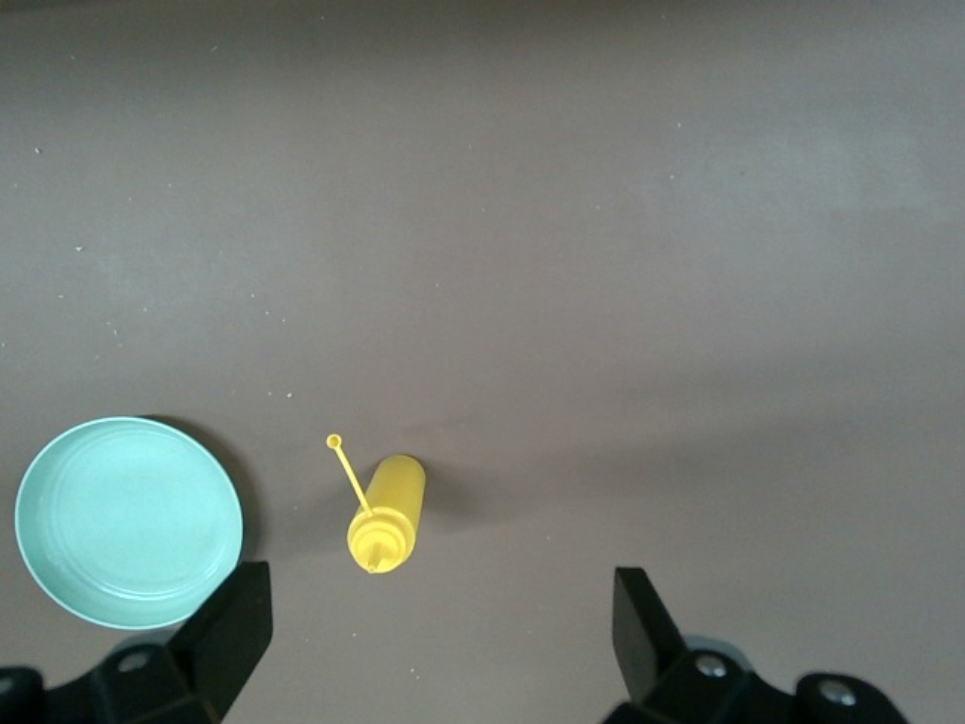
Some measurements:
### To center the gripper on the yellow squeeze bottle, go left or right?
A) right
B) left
B)

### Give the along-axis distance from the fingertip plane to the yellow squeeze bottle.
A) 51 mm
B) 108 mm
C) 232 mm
C)

